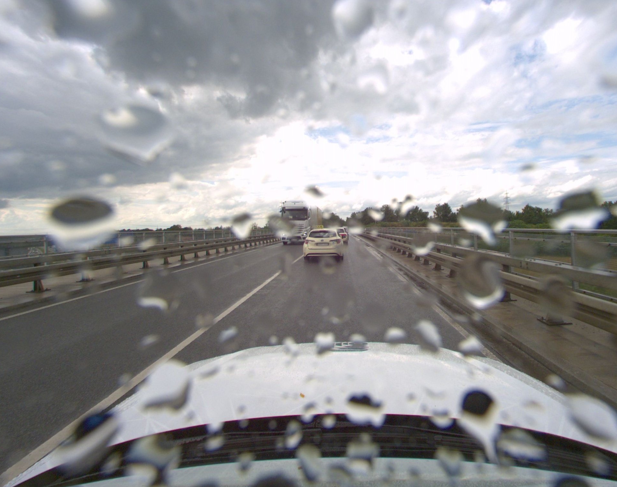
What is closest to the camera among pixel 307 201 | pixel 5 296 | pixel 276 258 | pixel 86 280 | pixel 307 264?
pixel 5 296

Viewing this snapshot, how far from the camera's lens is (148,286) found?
28.8 ft

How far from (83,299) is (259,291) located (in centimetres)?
373

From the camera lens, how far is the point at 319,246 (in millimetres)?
13011

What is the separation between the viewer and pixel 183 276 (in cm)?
1052

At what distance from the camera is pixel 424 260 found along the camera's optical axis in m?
10.8

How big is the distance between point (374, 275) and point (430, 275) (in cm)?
163

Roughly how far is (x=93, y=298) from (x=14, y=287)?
3053 millimetres

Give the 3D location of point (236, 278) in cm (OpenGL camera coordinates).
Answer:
(-207, -99, -948)

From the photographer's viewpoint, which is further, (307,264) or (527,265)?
(307,264)

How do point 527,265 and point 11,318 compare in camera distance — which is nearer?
point 527,265

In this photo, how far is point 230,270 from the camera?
1121cm

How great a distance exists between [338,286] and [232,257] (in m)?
9.49

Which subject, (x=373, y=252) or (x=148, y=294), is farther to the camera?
(x=373, y=252)

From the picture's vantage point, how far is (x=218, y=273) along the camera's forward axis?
10.6m

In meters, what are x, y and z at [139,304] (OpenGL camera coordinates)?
(-3.33, -1.17, -6.65)

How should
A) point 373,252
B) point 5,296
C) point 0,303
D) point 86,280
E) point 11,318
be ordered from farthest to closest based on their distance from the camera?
point 373,252, point 86,280, point 5,296, point 0,303, point 11,318

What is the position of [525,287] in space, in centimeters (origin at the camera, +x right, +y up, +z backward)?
(324, -66, -441)

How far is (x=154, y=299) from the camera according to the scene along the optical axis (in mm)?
7250

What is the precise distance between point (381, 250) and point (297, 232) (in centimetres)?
1206

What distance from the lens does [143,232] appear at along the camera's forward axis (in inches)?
679

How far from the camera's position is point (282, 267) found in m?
11.9

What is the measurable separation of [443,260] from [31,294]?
32.5 ft
